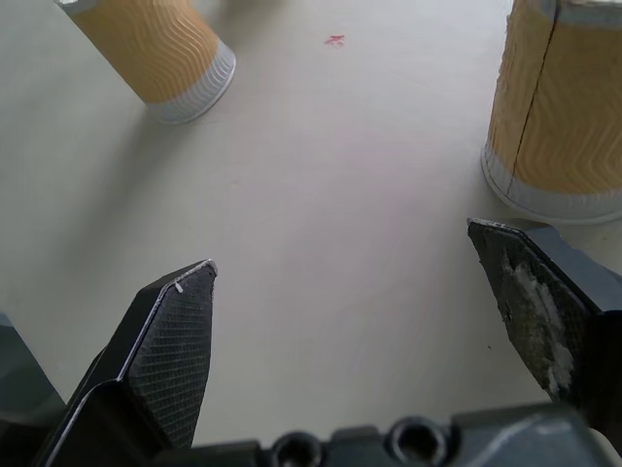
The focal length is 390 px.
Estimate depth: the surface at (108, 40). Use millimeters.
211 millimeters

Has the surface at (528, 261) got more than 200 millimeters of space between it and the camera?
No

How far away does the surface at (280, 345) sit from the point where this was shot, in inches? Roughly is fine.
7 inches

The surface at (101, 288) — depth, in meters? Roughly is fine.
0.21 meters

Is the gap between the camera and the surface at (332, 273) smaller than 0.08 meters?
No

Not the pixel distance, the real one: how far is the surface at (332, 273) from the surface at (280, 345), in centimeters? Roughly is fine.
4 centimeters

